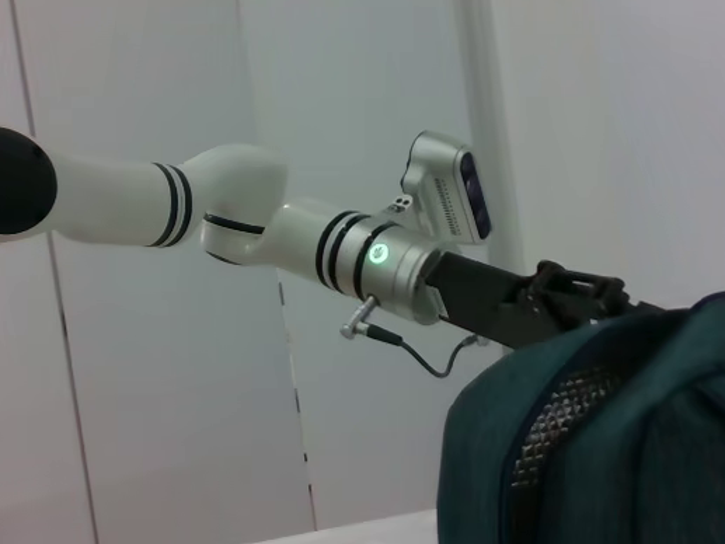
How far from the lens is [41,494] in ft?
5.056

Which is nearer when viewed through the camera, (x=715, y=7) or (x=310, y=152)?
(x=715, y=7)

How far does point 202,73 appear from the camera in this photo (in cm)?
150.5

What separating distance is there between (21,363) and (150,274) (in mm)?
278

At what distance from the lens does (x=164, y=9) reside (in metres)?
1.489

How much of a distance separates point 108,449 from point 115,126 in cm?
58.3

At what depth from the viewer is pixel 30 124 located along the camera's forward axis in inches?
58.75

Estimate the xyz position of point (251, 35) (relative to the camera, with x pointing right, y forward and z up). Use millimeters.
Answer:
(-192, 1465, 410)

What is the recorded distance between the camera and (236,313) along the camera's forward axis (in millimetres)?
1551

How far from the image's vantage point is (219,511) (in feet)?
5.215

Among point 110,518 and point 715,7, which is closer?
point 715,7

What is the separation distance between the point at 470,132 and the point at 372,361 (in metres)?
0.449

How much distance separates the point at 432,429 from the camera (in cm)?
157.3

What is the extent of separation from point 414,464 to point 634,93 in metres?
0.885

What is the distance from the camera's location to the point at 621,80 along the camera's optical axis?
95.2cm

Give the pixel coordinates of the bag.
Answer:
(623, 450)

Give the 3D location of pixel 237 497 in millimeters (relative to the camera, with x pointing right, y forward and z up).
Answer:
(-233, 1593, -419)

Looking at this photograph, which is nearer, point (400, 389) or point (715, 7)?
point (715, 7)
